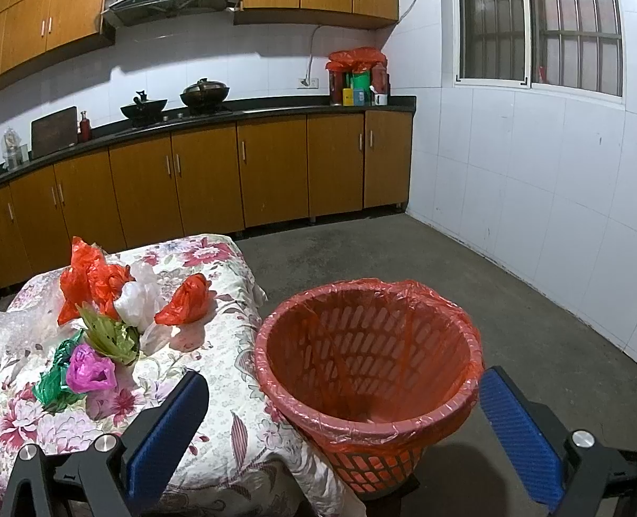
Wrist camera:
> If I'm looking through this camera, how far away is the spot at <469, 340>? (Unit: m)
0.382 metres
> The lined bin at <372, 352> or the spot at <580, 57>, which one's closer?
the lined bin at <372, 352>
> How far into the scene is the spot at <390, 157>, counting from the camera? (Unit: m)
2.125 metres
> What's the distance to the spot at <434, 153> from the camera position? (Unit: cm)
193.0 centimetres
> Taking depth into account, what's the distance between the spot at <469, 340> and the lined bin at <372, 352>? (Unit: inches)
7.7 inches
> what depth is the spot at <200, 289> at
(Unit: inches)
16.9 inches
